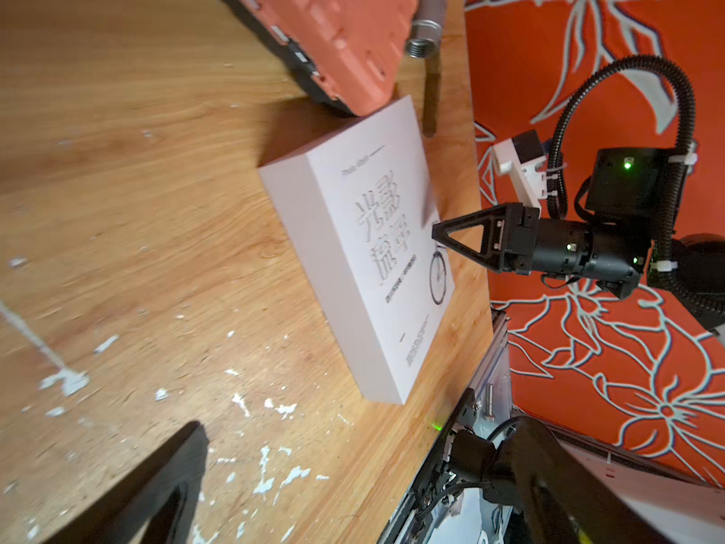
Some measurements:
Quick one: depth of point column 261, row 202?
219 millimeters
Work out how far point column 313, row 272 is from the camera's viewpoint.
250 millimeters
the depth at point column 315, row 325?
268 millimeters
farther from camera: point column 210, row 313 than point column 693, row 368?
no
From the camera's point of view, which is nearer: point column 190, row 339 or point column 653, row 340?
point column 190, row 339
